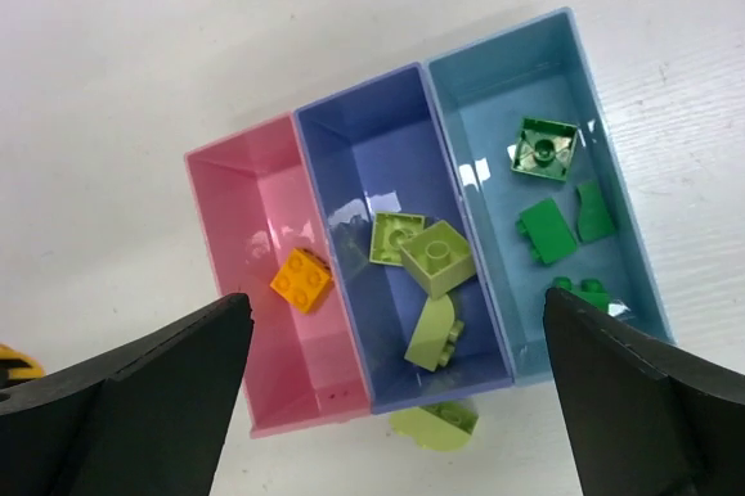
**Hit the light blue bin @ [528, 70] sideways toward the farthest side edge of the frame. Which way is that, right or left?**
left

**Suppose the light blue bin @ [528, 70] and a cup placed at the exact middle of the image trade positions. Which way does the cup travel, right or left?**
right

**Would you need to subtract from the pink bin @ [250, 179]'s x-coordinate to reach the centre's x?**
no

